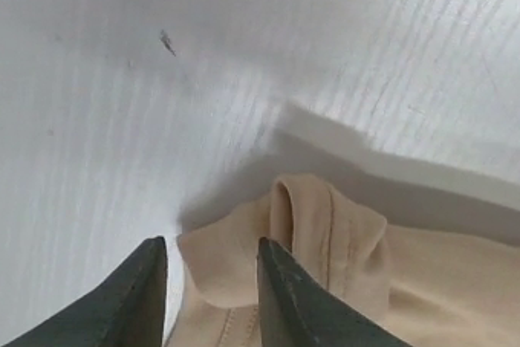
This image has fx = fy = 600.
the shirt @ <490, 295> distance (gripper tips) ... 115 millimetres.
